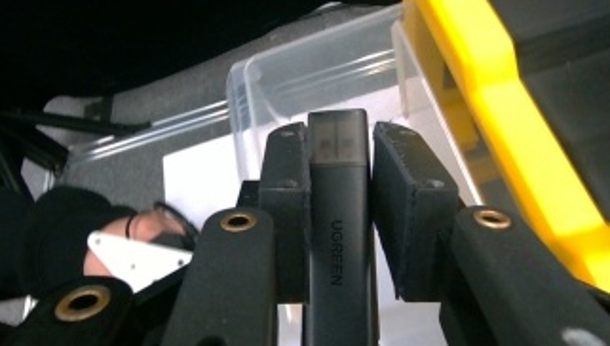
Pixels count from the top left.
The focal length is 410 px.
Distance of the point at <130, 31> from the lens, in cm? Looks like 122.3 centimetres.
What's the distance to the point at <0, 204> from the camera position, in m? 0.444 metres.
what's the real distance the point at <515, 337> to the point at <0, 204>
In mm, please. Close to 527 millimetres.
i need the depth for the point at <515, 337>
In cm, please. That's 5.2 centimetres.
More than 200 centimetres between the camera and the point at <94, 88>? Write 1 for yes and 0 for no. 0
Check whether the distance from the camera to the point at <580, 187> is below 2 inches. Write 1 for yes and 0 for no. 0
